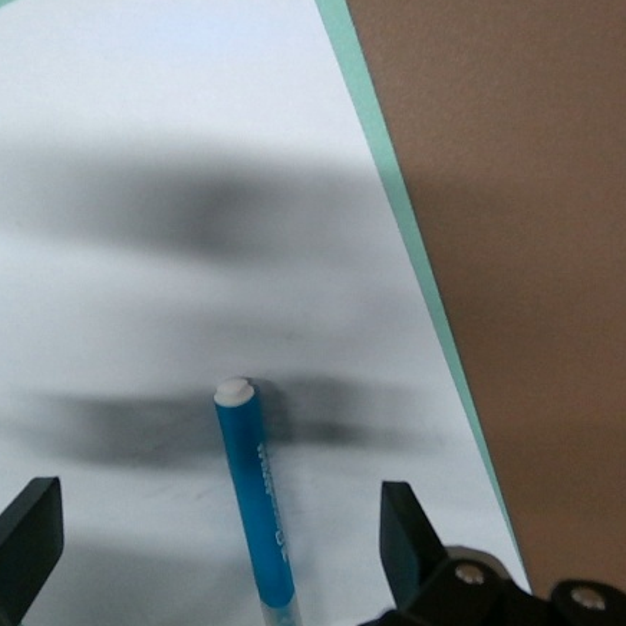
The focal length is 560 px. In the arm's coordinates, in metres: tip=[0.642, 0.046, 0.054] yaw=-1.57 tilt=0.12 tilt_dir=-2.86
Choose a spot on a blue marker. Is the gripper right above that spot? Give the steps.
Blue marker: pixel (236, 395)
Where the gripper would land: (229, 429)
Offset right in the image ≈ 0.002 m
Offset up in the image ≈ 0.011 m
Image right, in the arm's axes = (cos(yaw), sin(yaw)) = (cos(-1.57), sin(-1.57)) = (0.001, -1.000)
Image up, in the arm's axes = (-sin(yaw), cos(yaw)) = (1.000, 0.001)
Move = offset right × image right + offset up × image up = 0.002 × (0.001, -1.000) + 0.011 × (1.000, 0.001) = (0.011, -0.002) m
Goal = tip + move = (0.642, 0.046) + (0.011, -0.002) = (0.653, 0.044) m
Distance to move = √(0.011² + (-0.002)²) = 0.011 m
Lined up (within 0.02 m)? 0.011 < 0.02, so yes
